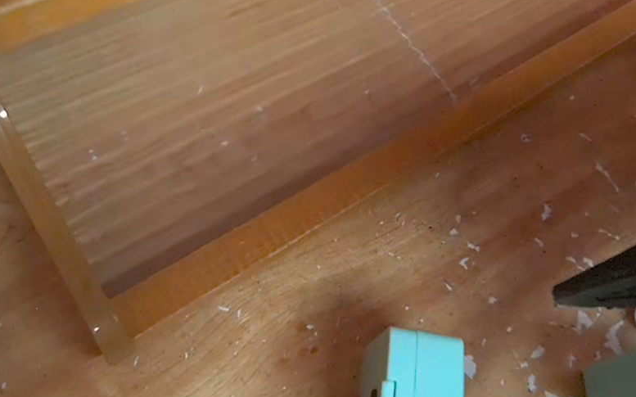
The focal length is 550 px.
From the viewpoint of this photo, point (553, 340) is 290 millimeters away.
A string stretched from point (613, 351) to point (241, 193) would measure 214 millimeters.
Point (241, 193) sits 276 millimeters from the camera.
Going straight from point (332, 239) to point (109, 67) covers 140 millimeters.
The distance between the lens and point (332, 239) is 280 millimeters.
The distance from the camera to point (613, 351) is 296 millimeters.
Relative to the camera, point (146, 190) sits at a depth of 265 millimeters.
